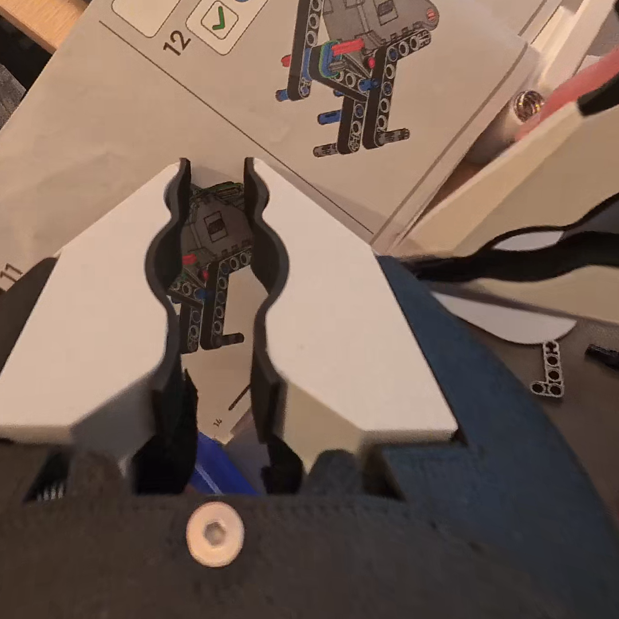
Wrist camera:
Which is farther out, the spot at column 39, row 532 or the spot at column 383, row 258?
the spot at column 383, row 258
What's the depth to the spot at column 361, row 448 (inches)?
2.7 inches
Please determine whether the spot at column 120, row 602 is closer to the camera than the spot at column 135, row 241.
yes
How far does the camera sit from the spot at column 330, row 243 (inches)?
3.9 inches
Check: the spot at column 194, row 180 nearer than 2.8 inches to camera?
no
